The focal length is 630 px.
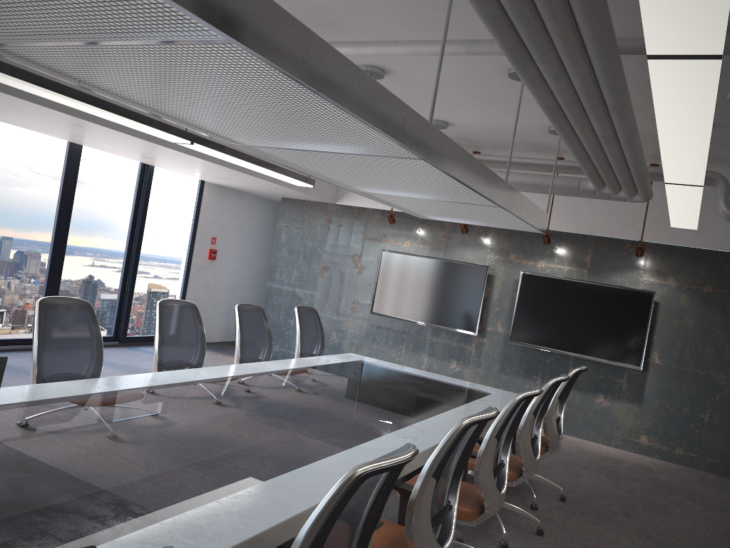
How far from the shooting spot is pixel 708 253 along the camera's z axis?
739 cm

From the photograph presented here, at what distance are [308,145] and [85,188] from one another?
17.8 ft

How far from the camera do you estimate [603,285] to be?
7.77 meters

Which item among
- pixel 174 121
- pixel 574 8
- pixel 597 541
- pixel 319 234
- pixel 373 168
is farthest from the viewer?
pixel 319 234

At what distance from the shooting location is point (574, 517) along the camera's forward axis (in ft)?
16.3

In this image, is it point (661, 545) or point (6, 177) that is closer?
point (661, 545)

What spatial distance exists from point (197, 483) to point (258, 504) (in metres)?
0.28

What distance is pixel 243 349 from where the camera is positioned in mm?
5432

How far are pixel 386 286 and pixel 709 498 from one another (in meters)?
4.67

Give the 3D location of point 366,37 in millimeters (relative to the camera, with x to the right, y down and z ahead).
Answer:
(8, -1756, 4698)

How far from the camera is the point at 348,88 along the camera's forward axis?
2.58 m

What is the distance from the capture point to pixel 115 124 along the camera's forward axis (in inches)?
234

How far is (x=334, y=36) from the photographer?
478 cm

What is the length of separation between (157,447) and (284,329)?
7.24m

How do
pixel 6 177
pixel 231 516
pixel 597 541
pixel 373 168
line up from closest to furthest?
pixel 231 516
pixel 373 168
pixel 597 541
pixel 6 177

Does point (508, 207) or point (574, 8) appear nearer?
point (574, 8)

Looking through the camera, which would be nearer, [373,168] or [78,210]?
[373,168]

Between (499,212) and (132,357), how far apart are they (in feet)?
17.3

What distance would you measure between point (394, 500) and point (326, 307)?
17.0ft

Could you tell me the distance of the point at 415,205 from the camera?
5904 mm

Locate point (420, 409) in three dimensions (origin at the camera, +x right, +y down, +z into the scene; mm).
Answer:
(387, 952, 4433)

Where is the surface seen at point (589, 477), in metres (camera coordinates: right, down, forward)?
(2.21, 2.00, 6.22)

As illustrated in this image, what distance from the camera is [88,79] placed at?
9.62 ft
